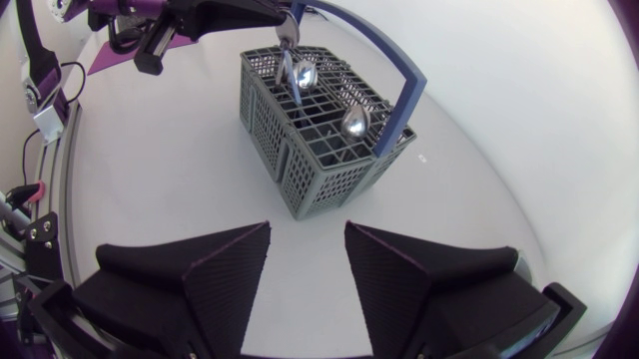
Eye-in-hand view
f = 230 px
| closest to lens, point (271, 328) or point (234, 135) | point (271, 328) |
| farther from camera (point (326, 334) vs point (197, 22)) | point (326, 334) |
| depth at point (226, 220) | 26.1 cm |
| point (171, 44) z-depth | 47.1 cm |
| point (209, 124) depth (from camera) | 34.3 cm |
| real distance point (271, 328) to point (209, 124) | 31.1 cm |
